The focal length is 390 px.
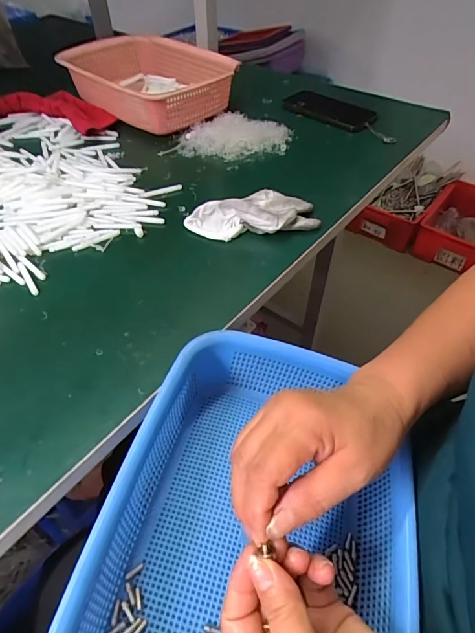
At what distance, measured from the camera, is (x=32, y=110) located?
0.68m

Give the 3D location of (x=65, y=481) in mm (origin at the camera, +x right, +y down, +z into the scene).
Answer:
(-127, 122, 292)

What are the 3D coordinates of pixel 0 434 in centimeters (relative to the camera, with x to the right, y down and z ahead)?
(-18.7, 9.3, 31.2)

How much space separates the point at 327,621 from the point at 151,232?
41.2 centimetres

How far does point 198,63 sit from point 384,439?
28.50 inches

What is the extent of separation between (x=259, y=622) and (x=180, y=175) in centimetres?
50.7

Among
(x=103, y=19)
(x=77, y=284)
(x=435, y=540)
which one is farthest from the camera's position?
(x=103, y=19)

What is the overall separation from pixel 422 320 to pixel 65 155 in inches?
21.85

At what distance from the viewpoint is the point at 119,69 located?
0.75 m

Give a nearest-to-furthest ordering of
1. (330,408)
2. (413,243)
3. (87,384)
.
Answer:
(330,408)
(87,384)
(413,243)

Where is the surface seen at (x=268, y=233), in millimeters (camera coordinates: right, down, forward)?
(36, -98, 468)

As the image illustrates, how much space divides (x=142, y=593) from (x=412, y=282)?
4.351 feet

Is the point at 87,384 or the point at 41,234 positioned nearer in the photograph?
the point at 87,384

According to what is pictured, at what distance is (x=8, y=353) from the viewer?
0.36m

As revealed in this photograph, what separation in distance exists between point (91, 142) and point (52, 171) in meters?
0.10

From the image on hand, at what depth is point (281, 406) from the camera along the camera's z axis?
251 mm

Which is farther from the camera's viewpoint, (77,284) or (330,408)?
(77,284)

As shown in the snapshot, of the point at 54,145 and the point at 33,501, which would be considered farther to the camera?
the point at 54,145

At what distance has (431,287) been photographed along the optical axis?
4.567 ft

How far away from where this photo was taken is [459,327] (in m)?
0.32

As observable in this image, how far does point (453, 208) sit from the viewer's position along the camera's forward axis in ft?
5.17

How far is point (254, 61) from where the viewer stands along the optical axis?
4.932ft

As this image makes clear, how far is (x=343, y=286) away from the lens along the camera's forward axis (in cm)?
133.1
